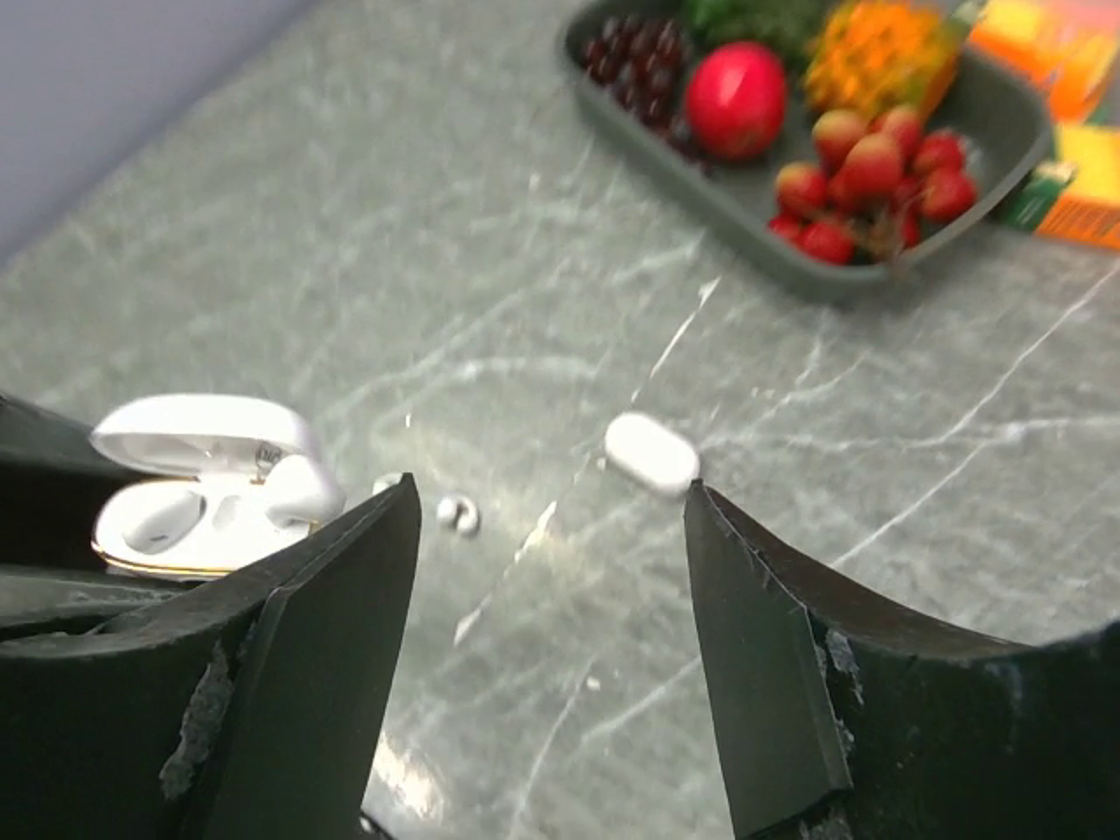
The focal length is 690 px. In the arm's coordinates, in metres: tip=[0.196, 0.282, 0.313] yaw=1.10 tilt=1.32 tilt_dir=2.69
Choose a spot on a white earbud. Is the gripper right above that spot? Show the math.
White earbud: at (177, 511)
Going straight down, the gripper lands at: (606, 655)
Error right in the picture ≈ -0.088 m
Error up in the picture ≈ 0.000 m
Picture right, in the arm's axes = (cos(yaw), sin(yaw)) = (cos(1.10), sin(1.10)) = (0.454, 0.891)
Picture up, in the arm's axes = (-sin(yaw), cos(yaw)) = (-0.891, 0.454)
Move = error right × picture right + error up × picture up = -0.088 × (0.454, 0.891) + 0.000 × (-0.891, 0.454) = (-0.040, -0.078) m
Target = tip + move = (0.196, 0.282) + (-0.040, -0.078) = (0.156, 0.204) m
Length of the move = √((-0.040)² + (-0.078)²) = 0.088 m
Lined up (within 0.02 m)? 0.088 ≥ 0.02, so no
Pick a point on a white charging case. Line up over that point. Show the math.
White charging case: at (212, 445)
Going straight down, the gripper lands at: (606, 655)
Error right in the picture ≈ -0.079 m
Error up in the picture ≈ 0.014 m
Picture right, in the arm's axes = (cos(yaw), sin(yaw)) = (cos(1.10), sin(1.10)) = (0.454, 0.891)
Picture up, in the arm's axes = (-sin(yaw), cos(yaw)) = (-0.891, 0.454)
Move = error right × picture right + error up × picture up = -0.079 × (0.454, 0.891) + 0.014 × (-0.891, 0.454) = (-0.048, -0.064) m
Target = tip + move = (0.196, 0.282) + (-0.048, -0.064) = (0.148, 0.218) m
Length of the move = √((-0.048)² + (-0.064)²) = 0.080 m
Lined up already (within 0.02 m)? 0.080 ≥ 0.02, so no
